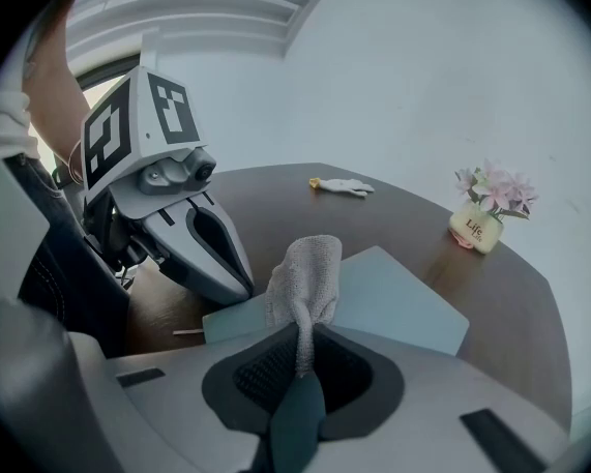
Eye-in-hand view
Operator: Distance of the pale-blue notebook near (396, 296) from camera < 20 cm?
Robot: Yes.
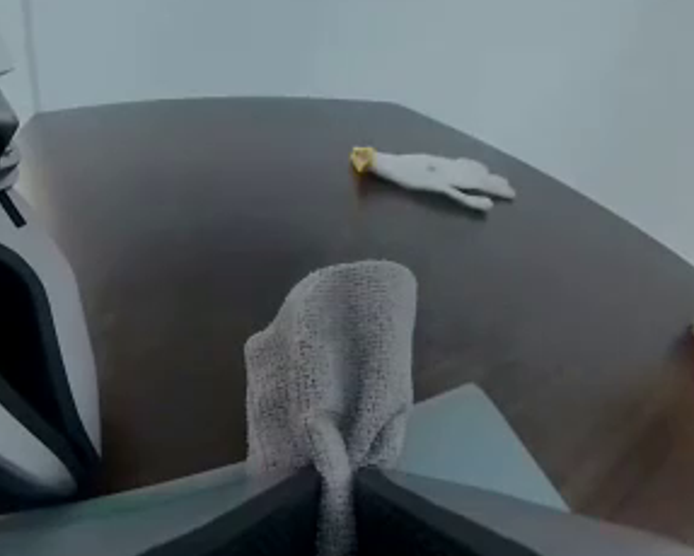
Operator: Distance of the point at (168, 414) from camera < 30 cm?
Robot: Yes.
